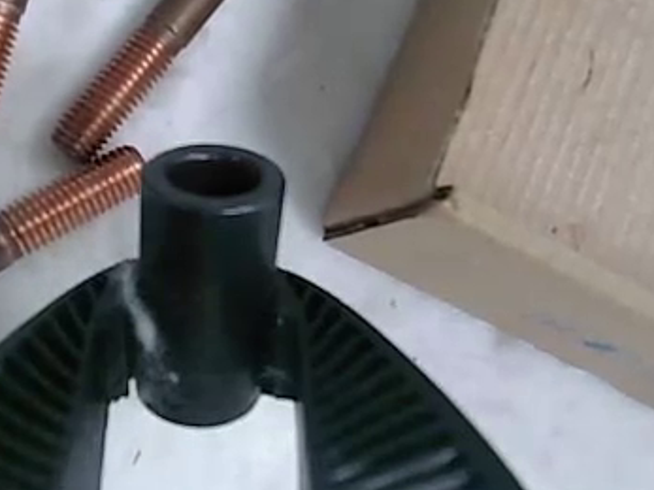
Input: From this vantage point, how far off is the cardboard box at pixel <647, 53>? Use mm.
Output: about 216 millimetres
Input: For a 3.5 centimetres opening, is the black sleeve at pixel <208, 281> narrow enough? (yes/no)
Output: yes
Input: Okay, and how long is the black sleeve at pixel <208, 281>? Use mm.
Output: about 43 millimetres
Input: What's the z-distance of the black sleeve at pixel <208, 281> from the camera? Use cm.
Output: about 11.9 centimetres
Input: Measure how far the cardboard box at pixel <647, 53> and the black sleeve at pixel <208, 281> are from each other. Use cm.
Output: about 15.1 centimetres
